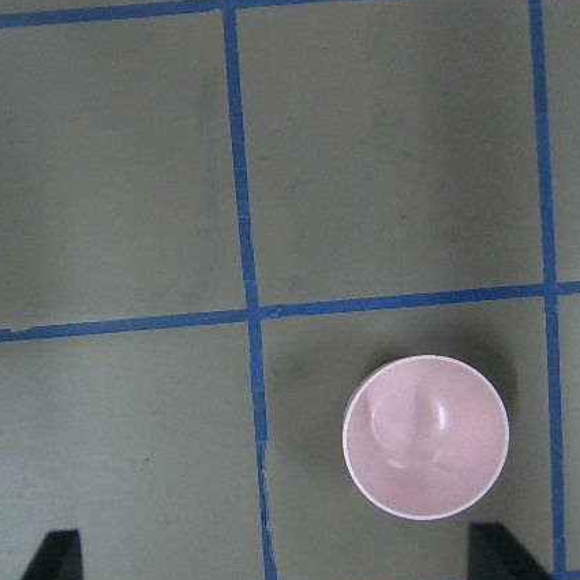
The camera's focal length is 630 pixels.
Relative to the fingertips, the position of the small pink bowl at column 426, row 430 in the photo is higher.
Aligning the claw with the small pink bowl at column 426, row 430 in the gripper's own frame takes 15 centimetres right and 7 centimetres down.
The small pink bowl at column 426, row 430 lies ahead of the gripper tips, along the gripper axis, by 34 centimetres.
